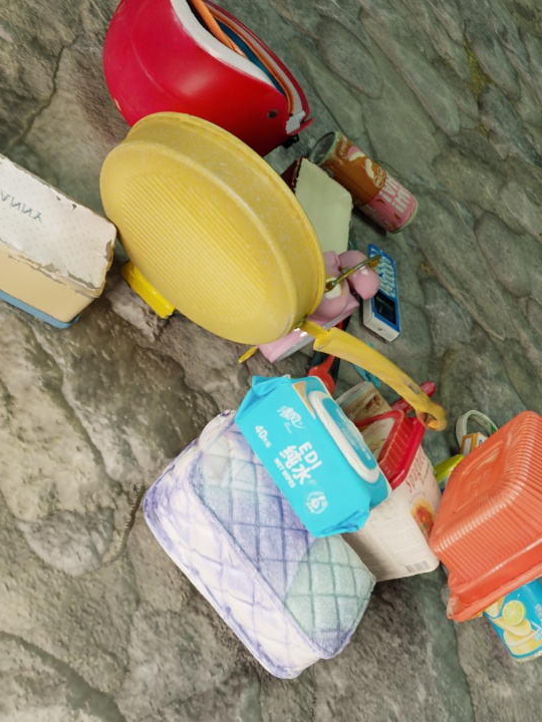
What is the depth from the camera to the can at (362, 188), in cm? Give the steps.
Opposite edges: (317, 141), (410, 221)
Physical size across the line of sight ≈ 15.3 cm
Apparent size = √((410 - 317)² + (221 - 141)²) = 123 px
Focal length ≈ 920 px
Distance = focal length × physical size / apparent size = 920 × 15.3 / 123 = 114.4 cm
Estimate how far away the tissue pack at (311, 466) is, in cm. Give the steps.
Opposite edges: (255, 376), (359, 530)
Physical size across the line of sight ≈ 14.6 cm
Apparent size = √((359 - 255)² + (530 - 376)²) = 186 px
Distance = focal length × physical size / apparent size = 920 × 14.6 / 186 = 72.2 cm
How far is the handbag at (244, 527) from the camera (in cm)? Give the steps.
Opposite edges: (176, 457), (343, 648)
Physical size across the line of sight ≈ 20.0 cm
Apparent size = √((343 - 176)² + (648 - 457)²) = 254 px
Distance = focal length × physical size / apparent size = 920 × 20.0 / 254 = 72.4 cm
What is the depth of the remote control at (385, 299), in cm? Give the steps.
Opposite edges: (375, 245), (382, 338)
Physical size across the line of sight ≈ 11.0 cm
Apparent size = √((382 - 375)² + (338 - 245)²) = 93 px
Distance = focal length × physical size / apparent size = 920 × 11.0 / 93 = 108.8 cm
